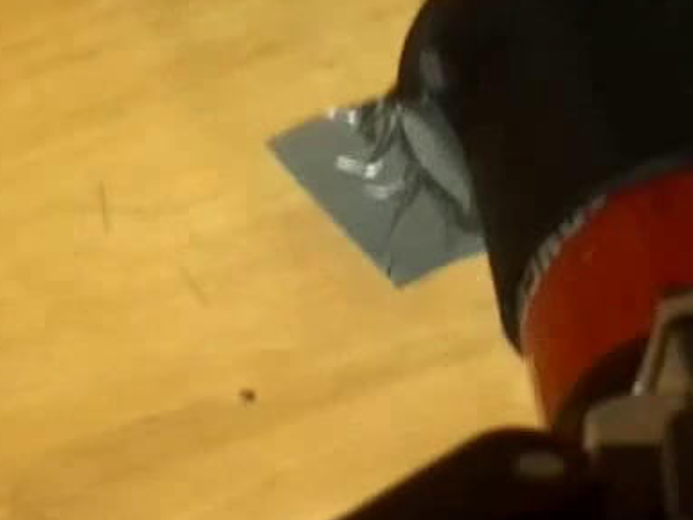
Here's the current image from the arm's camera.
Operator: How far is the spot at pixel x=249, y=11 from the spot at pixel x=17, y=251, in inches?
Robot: 3.8 in.
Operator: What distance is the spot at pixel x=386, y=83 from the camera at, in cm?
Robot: 30.2 cm.
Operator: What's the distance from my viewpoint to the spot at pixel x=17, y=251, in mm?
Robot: 339 mm.
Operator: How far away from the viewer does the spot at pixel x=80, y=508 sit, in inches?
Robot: 17.5 in.
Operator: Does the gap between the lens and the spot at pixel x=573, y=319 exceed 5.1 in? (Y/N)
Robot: Y.
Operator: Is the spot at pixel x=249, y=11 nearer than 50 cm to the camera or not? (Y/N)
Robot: Y.
